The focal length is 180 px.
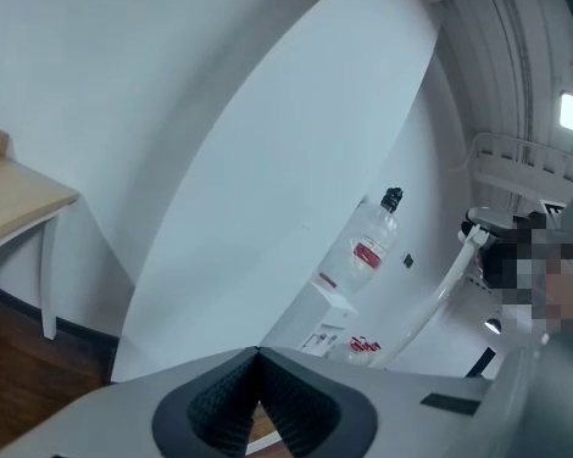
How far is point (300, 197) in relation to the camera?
0.552 m

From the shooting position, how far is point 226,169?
1.391 feet

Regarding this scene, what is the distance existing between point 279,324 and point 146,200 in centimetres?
83.8

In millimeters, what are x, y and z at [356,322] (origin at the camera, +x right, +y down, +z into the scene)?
(678, 851, 1556)

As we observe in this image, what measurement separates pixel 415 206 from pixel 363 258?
94.3 cm

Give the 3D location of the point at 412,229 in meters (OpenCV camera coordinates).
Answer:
(1.100, -0.016, 1.481)

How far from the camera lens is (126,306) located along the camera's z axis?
23.23 inches

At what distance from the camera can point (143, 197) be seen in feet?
1.755

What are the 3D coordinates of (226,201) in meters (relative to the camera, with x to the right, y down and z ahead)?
(-0.151, -0.072, 0.448)

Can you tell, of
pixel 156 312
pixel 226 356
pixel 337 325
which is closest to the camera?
pixel 226 356

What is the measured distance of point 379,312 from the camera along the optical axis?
1.725m

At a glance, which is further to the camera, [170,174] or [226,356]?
[170,174]

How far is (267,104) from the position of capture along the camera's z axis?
1.374 ft

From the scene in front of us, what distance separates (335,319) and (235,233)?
637mm

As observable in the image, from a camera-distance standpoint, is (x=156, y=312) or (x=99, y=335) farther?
(x=99, y=335)

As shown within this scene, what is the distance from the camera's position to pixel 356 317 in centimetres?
89.3

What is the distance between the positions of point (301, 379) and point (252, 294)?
0.555m

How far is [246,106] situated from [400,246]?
156.3cm

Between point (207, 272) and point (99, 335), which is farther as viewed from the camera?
point (99, 335)

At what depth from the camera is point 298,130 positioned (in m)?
0.480

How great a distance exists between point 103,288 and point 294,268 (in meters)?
0.815

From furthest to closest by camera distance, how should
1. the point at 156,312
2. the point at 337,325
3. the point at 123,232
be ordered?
the point at 337,325
the point at 123,232
the point at 156,312

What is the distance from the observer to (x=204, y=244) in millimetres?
451
